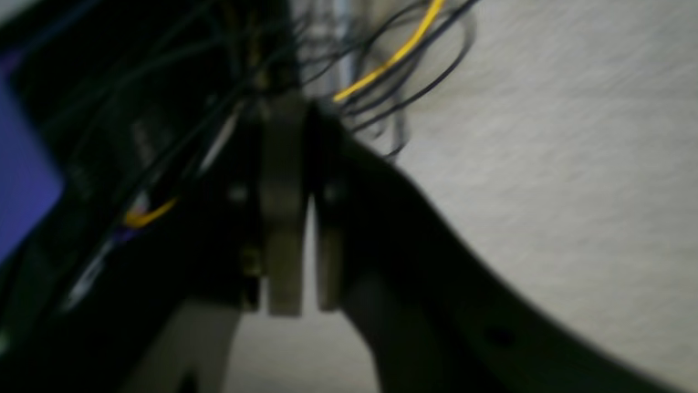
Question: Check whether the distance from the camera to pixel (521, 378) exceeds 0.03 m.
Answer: yes

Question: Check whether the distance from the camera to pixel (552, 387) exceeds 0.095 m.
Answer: no

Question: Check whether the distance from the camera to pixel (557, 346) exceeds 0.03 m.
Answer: yes

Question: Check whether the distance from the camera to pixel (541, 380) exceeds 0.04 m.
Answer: yes

